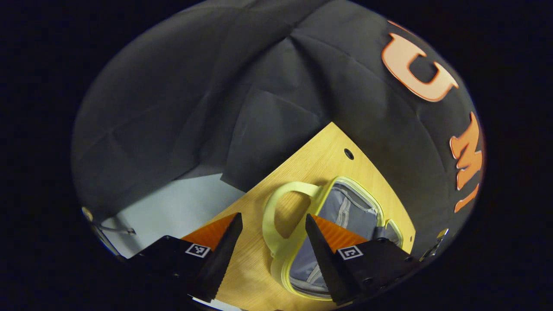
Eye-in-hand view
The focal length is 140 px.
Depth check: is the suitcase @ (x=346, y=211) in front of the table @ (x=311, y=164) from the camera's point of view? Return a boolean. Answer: true
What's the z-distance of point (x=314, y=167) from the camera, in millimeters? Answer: 374 mm
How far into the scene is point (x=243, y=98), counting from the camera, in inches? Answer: 23.3 in
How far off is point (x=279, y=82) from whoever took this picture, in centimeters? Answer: 53.1 cm
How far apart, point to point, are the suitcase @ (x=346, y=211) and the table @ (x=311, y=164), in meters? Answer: 0.176 m
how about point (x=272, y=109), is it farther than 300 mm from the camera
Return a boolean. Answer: true
